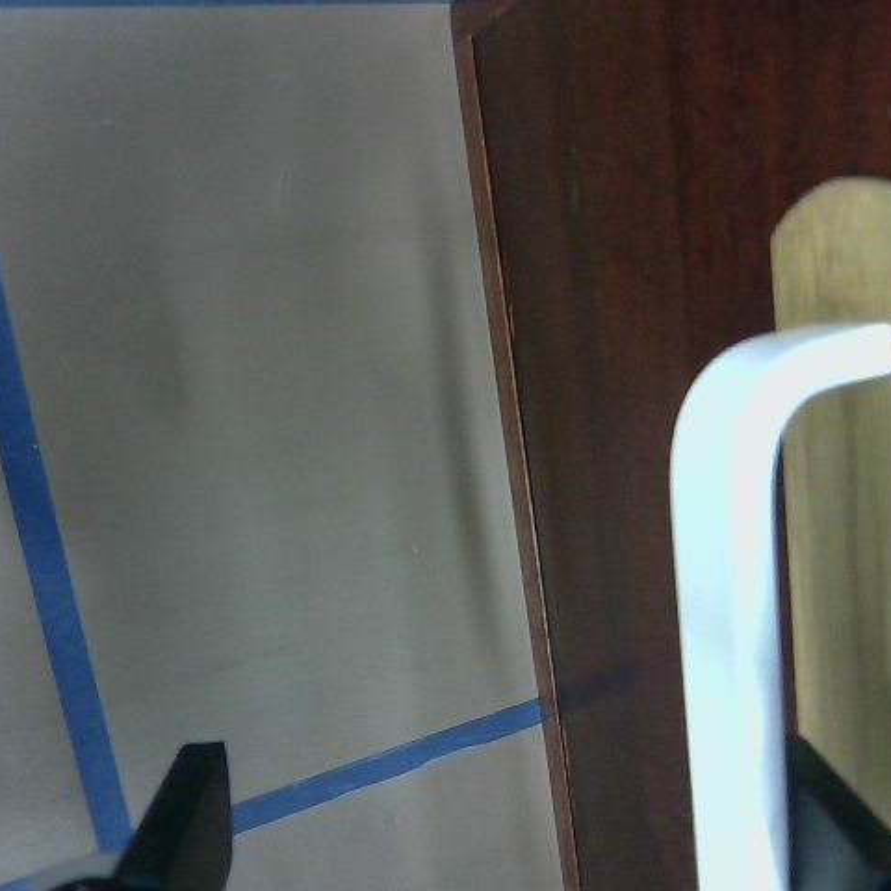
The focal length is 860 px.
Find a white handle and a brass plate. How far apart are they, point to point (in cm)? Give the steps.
White handle: pixel (739, 407), depth ≈ 12.5 cm
Brass plate: pixel (864, 251), depth ≈ 13.1 cm
Offset across the image ≈ 3.2 cm
Depth offset = 13.1 − 12.5 = 0.6 cm
Straight-line distance = √(offset across the image² + depth offset²) = √(3.2² + 0.6²) = 3.3 cm
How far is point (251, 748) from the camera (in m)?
0.264
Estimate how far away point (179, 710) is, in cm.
25.3
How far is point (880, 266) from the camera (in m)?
0.129
